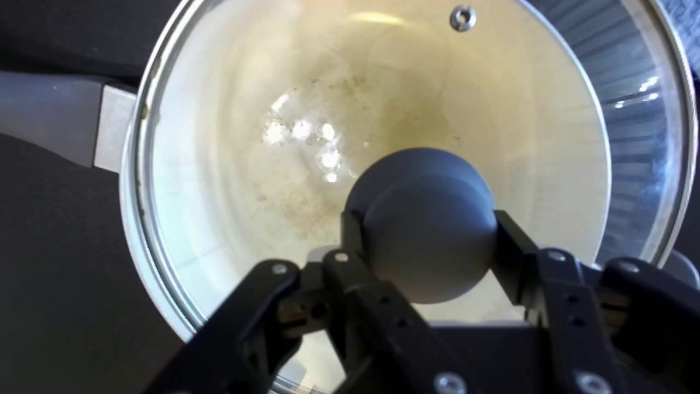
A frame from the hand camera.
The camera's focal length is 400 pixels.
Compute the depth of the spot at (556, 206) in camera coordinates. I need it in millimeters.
200 millimeters
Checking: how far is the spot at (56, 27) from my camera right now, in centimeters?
25.2 centimeters
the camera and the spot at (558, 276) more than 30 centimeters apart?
nope
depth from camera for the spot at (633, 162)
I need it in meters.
0.193 meters
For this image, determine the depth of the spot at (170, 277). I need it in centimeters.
20.4 centimeters
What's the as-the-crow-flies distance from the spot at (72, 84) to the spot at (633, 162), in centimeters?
31.2 centimeters
